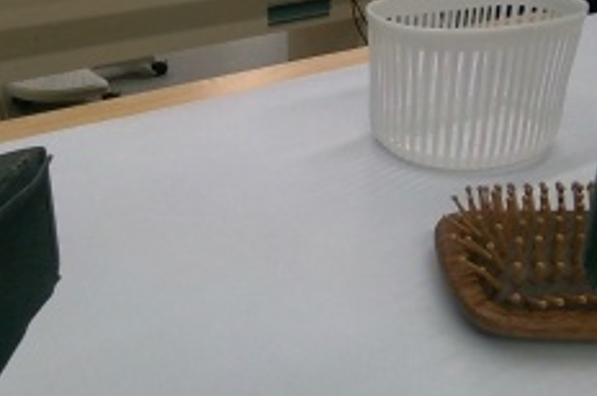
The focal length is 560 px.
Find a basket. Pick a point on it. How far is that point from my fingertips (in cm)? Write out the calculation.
Where the fingertips would meet: at (309, 166), depth ~ 11.2 cm
Basket: at (474, 45), depth ~ 30.6 cm
Ahead = object depth - fingertip depth = 30.6 - 11.2 = 19.4 cm
Right of the fingertips ~ 11.0 cm
Down from the fingertips ~ -5.5 cm
Straight-line distance = sqrt(ahead**2 + right**2 + down**2) = sqrt(19.4**2 + 11.0**2 + (-5.5)**2) = 23.0 cm
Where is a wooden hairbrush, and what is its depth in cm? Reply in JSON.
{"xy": [508, 243], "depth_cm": 25.5}
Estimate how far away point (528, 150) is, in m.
0.351
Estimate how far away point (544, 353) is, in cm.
21.8
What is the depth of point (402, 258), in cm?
27.6
